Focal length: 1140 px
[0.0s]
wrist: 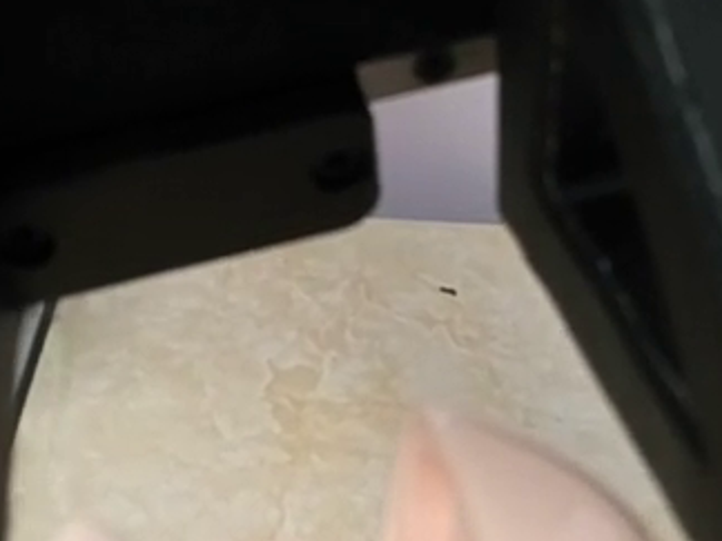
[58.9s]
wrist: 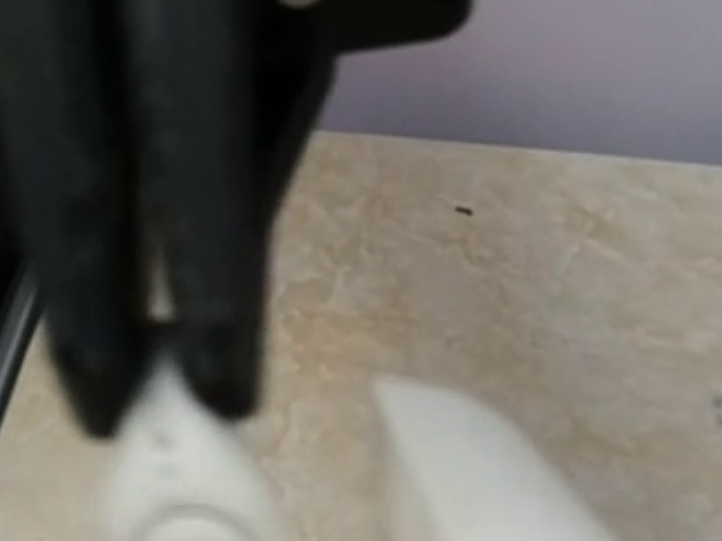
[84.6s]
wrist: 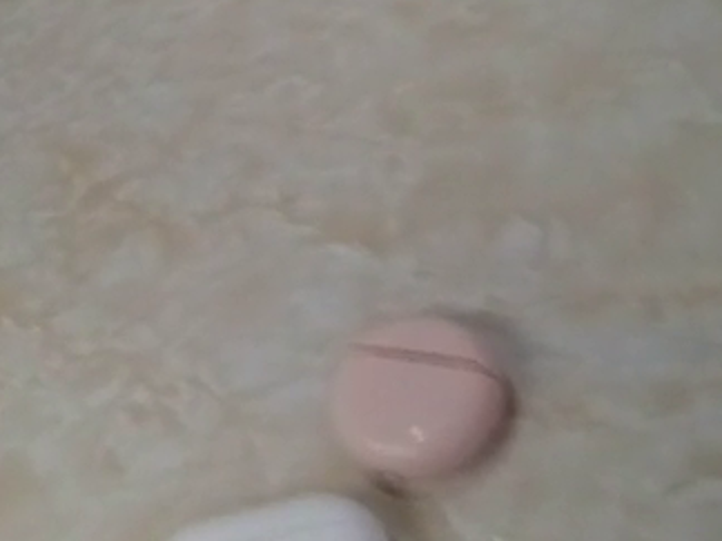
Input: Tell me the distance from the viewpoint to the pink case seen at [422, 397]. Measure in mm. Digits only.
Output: 312
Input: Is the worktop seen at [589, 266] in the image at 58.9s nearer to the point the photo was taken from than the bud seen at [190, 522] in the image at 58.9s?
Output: No
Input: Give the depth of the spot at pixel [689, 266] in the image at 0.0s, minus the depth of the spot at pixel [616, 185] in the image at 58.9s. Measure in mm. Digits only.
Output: -641
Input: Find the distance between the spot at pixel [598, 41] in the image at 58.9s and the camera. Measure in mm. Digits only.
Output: 762
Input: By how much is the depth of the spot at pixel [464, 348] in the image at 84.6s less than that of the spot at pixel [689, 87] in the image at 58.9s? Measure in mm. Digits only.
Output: 466
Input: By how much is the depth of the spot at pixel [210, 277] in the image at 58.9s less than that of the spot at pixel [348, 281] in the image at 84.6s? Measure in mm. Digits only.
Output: 277
